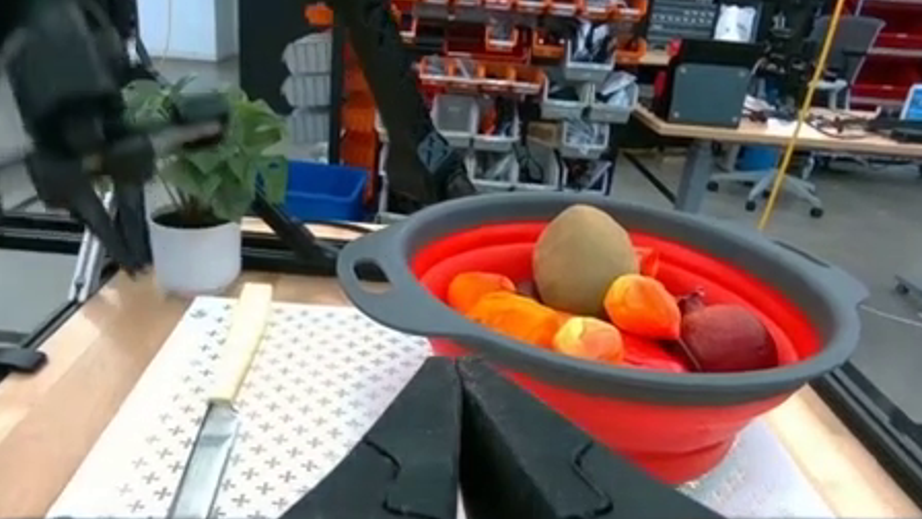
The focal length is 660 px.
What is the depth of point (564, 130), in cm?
230.7
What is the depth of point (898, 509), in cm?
47.8
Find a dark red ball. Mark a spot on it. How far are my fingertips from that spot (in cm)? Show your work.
Where the fingertips would meet: pixel (450, 383), depth ≈ 10.9 cm
Dark red ball: pixel (727, 332), depth ≈ 28.1 cm
Forward = object depth - fingertip depth = 28.1 - 10.9 = 17.2 cm
Right of the fingertips ≈ 13.5 cm
Down from the fingertips ≈ 0.8 cm
Total distance = sqrt(forward^2 + right^2 + down^2) = sqrt(17.2^2 + 13.5^2 + 0.8^2) = 21.9 cm
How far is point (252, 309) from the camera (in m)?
0.41
